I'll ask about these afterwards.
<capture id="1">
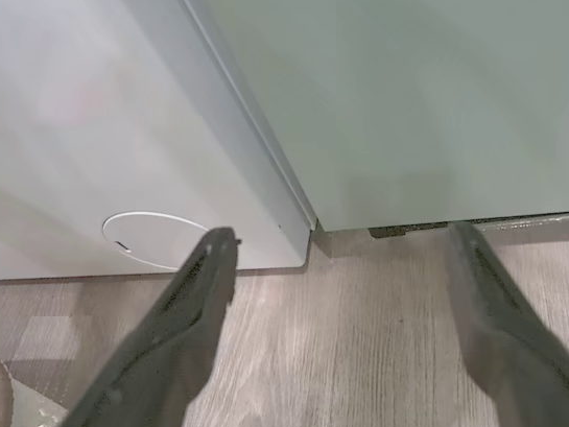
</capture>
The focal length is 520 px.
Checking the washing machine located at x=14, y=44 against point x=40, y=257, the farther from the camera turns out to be point x=40, y=257.
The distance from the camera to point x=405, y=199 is 37.4 centimetres.
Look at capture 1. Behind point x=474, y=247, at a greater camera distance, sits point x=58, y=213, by 36.2 centimetres.
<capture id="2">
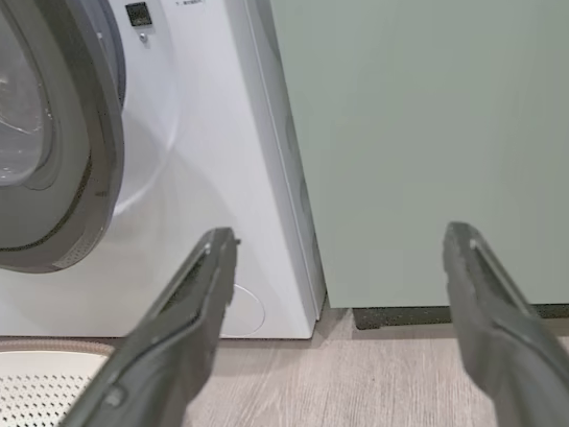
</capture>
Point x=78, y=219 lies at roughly 55.4 centimetres from the camera.
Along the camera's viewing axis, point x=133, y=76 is 54.9 centimetres out.
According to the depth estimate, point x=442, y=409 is 62.6 centimetres from the camera.
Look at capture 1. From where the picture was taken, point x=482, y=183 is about 34.5 centimetres away.
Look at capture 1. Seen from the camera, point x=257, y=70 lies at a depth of 27.9 centimetres.
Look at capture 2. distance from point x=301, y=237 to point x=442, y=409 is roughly 27.0 centimetres
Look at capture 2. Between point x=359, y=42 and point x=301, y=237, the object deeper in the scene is point x=301, y=237.
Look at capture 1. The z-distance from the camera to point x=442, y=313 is 44.2 centimetres.
